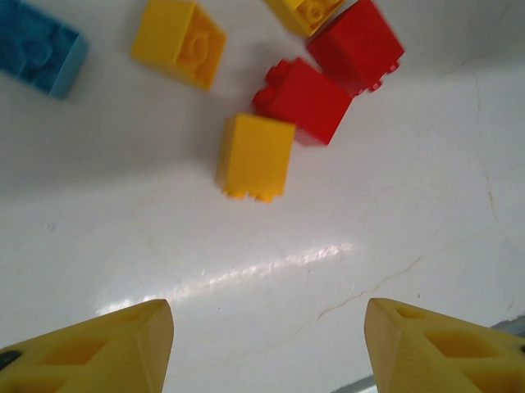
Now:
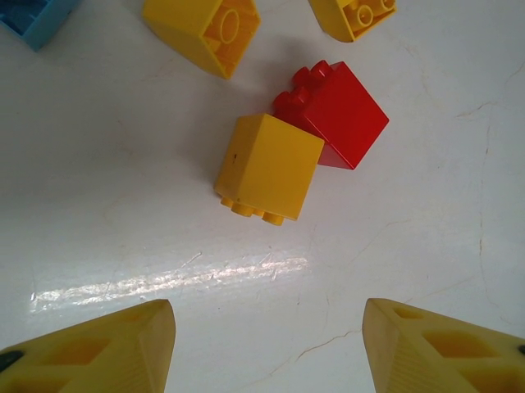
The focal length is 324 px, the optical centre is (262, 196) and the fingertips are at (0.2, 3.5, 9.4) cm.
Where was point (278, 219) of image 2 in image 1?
[267, 198]
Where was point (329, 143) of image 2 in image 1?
[301, 127]
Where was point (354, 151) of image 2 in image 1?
[325, 130]
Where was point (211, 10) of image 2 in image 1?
[178, 43]
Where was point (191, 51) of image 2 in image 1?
[174, 75]
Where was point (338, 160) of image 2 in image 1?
[312, 140]
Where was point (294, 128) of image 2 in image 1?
[266, 121]
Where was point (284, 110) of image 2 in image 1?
[260, 106]
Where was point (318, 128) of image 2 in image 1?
[289, 116]
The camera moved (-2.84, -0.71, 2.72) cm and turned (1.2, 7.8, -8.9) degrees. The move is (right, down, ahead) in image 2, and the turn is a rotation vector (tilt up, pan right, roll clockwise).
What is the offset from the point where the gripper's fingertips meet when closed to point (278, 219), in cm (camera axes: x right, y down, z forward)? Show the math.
Match in image 1: (267, 198)
Lens distortion: small
Without the rotation = (267, 198) rotated by (-1.2, -7.8, 8.9) degrees = (222, 202)
Parallax in x = 222 - 278 = -56 px
Pixels from centre = 222 - 262 = -40 px
Depth = (focal length * move right - pixels from centre * move ahead) / parallax = (324 * (-2.84) - (-40) * 2.72) / (-56) = (-920.16 - (-108.8)) / (-56) = -811.36 / (-56) = 14.5 cm
Right of the camera = (x - centre x) * depth / focal length = (278 - 262) * 14.5 / 324 = 0.7 cm
Down from the camera = (y - centre y) * depth / focal length = (219 - 196) * 14.5 / 324 = 1.0 cm
Offset = (right, down, depth) - fingertips = (0.7, 1.0, 14.5) - (0.2, 3.5, 9.4) = (0.5, -2.5, 5.1) cm
Between the fingers? no
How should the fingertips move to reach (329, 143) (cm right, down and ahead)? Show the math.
Match in image 1: (301, 127)
Lens distortion: small
Without the rotation = (301, 127) rotated by (-1.2, -7.8, 8.9) degrees = (266, 138)
Parallax in x = 266 - 329 = -63 px
Pixels from centre = 266 - 262 = 4 px
Depth = (focal length * move right - pixels from centre * move ahead) / parallax = (324 * (-2.84) - 4 * 2.72) / (-63) = (-920.16 - 10.88) / (-63) = -931.04 / (-63) = 14.8 cm
Right of the camera = (x - centre x) * depth / focal length = (329 - 262) * 14.8 / 324 = 3.1 cm
Down from the camera = (y - centre y) * depth / focal length = (143 - 196) * 14.8 / 324 = -2.4 cm
Offset = (right, down, depth) - fingertips = (3.1, -2.4, 14.8) - (0.2, 3.5, 9.4) = (2.9, -5.9, 5.4) cm
Between the fingers? no
